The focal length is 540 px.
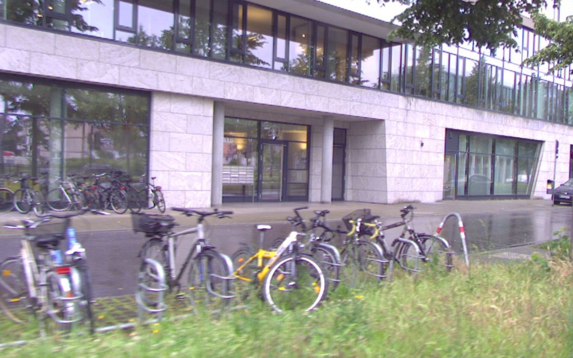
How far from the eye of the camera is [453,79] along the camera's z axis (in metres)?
28.0

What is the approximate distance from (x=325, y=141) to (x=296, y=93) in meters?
3.01

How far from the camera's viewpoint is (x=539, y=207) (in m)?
24.2

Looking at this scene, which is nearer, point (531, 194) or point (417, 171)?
point (417, 171)

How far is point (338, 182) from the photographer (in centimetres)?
2606

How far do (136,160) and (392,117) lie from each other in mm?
11140

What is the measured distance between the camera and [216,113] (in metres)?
19.1

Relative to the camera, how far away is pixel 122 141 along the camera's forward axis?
875 inches

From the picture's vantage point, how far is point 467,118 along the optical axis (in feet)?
89.3

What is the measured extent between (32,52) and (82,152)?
9.51 meters

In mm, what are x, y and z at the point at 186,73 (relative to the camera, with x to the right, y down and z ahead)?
(-3223, -3281, 17474)

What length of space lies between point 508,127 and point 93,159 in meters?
21.8

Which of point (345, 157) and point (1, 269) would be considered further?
point (345, 157)

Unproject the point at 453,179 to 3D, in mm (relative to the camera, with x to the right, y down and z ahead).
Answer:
(8561, 11, 27284)

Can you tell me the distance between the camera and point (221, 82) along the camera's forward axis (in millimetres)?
18274

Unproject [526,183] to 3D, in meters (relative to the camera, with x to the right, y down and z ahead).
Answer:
(14.61, 0.22, 32.27)

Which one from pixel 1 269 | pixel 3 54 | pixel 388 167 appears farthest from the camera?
pixel 388 167

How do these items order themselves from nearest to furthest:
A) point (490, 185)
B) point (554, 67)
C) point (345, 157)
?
point (554, 67) → point (345, 157) → point (490, 185)

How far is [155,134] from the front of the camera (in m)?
17.2

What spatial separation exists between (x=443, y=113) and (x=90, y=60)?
1691cm

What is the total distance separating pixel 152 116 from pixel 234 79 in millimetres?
3178

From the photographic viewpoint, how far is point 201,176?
18225 mm

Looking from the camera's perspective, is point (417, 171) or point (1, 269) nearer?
point (1, 269)
